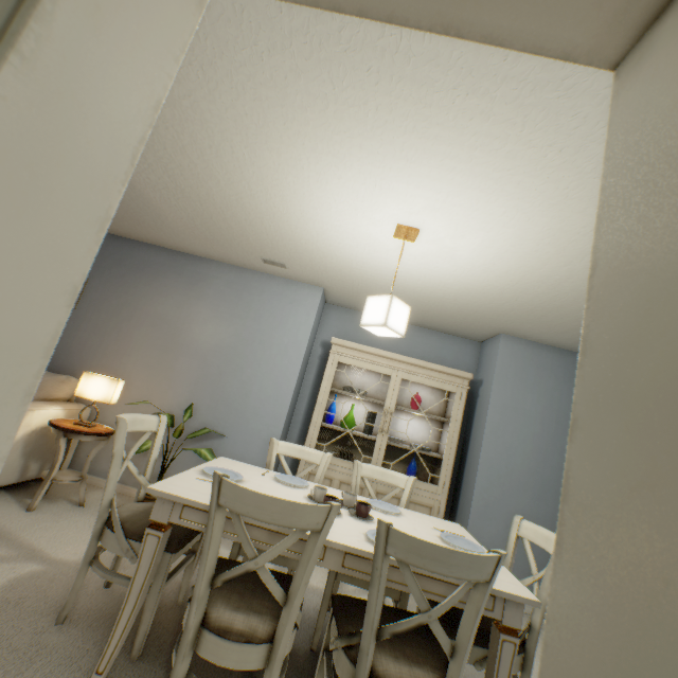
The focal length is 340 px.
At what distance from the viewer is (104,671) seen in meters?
1.35

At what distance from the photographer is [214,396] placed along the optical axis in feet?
11.3

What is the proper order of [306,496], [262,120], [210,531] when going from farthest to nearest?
[306,496], [262,120], [210,531]

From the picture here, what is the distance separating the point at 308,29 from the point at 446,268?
1.73m

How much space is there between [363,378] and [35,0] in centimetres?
364

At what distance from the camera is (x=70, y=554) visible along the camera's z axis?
213 cm

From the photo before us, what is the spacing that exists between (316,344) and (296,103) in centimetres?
283

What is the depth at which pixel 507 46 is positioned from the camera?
0.70m

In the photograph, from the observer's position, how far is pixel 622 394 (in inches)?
18.3

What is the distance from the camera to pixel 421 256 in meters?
2.46

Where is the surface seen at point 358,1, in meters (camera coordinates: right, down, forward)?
(0.04, -0.69, 0.69)

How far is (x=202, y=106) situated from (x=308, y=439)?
9.07ft

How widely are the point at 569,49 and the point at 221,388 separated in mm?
3407

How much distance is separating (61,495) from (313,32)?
372 centimetres

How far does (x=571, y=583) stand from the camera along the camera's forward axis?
47 cm

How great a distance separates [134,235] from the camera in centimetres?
366

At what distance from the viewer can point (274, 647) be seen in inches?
47.3

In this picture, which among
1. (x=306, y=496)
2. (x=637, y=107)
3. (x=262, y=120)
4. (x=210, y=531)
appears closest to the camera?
(x=637, y=107)

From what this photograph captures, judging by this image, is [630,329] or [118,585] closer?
[630,329]

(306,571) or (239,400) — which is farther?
(239,400)

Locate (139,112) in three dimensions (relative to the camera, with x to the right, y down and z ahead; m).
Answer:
(-0.37, -0.42, 0.62)

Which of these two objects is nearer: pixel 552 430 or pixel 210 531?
pixel 210 531

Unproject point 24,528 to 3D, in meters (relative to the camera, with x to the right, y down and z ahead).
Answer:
(-2.11, 1.27, 2.28)
